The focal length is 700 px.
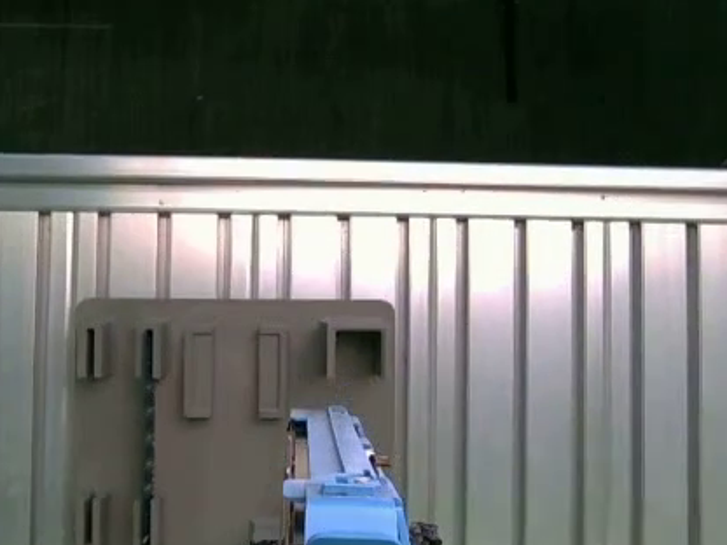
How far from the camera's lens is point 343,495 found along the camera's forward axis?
148 millimetres

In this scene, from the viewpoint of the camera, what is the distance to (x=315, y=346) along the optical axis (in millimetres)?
445

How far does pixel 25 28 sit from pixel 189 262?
102.5cm

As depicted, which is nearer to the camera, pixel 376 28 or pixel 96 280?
pixel 96 280

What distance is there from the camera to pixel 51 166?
1.433 ft

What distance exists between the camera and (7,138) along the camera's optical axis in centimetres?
120.9

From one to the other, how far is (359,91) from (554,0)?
40.7 centimetres

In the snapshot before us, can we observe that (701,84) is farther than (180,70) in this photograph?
Yes

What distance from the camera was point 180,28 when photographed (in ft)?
4.11

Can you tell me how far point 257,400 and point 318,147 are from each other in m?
0.89

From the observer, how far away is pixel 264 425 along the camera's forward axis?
1.435 ft

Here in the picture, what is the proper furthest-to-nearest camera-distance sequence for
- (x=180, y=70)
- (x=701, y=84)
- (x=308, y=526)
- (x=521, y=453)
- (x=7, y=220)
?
(x=701, y=84) > (x=180, y=70) > (x=521, y=453) > (x=7, y=220) > (x=308, y=526)

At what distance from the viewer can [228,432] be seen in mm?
434

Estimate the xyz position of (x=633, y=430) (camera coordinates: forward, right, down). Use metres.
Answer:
(0.480, 0.180, 0.106)

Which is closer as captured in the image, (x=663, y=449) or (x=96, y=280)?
(x=96, y=280)

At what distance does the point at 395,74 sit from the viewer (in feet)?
4.25

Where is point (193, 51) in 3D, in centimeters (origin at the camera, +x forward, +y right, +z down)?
(125.4, -31.3, -40.7)

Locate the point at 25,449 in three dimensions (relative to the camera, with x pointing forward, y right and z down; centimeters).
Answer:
(42.6, -21.8, 11.5)

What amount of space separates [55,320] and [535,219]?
32.6cm

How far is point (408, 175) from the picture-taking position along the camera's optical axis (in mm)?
466

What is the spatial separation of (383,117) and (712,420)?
0.91m

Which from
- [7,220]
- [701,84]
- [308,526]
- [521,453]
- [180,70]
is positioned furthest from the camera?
[701,84]

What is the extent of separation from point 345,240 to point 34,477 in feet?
0.84
